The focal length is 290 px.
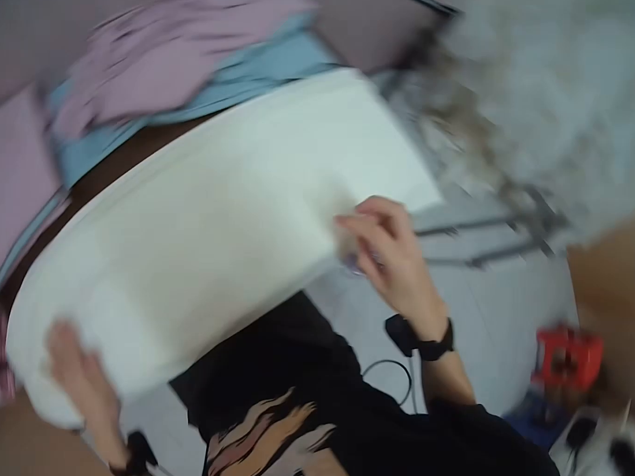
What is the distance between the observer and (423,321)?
310 millimetres

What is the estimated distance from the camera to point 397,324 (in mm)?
367

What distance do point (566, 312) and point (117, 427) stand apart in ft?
7.972

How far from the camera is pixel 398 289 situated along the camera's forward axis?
0.296 metres

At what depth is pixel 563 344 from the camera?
4.620 ft

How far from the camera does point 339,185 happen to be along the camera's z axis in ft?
1.294

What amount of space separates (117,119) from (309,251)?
347 millimetres

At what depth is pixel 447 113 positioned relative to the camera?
111.3cm

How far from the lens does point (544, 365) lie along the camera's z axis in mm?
1409

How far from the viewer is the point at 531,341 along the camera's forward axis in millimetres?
1395

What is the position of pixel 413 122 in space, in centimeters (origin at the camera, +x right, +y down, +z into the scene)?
(44.9, -55.7, 122.8)

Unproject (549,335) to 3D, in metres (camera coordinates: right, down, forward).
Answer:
(1.616, 0.621, 1.401)

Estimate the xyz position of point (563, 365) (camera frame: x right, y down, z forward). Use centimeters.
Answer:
(188.8, 90.5, 139.4)

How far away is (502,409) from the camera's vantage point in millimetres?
1379

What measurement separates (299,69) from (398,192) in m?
0.241
